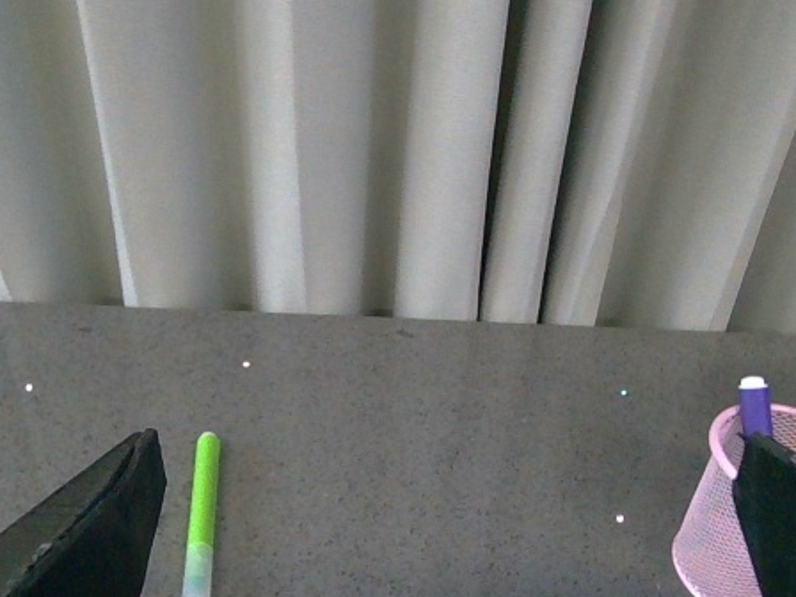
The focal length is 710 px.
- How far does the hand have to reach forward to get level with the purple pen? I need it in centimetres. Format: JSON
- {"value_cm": 23.8}
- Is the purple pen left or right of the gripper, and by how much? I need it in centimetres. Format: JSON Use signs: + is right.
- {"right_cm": 19.9}
